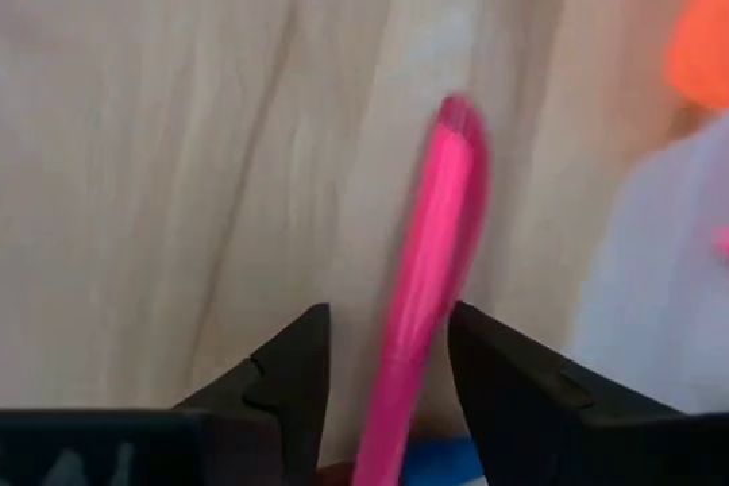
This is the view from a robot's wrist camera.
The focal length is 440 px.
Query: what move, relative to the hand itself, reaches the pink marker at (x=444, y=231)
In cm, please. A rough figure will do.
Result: 1 right, 2 up, 0 forward
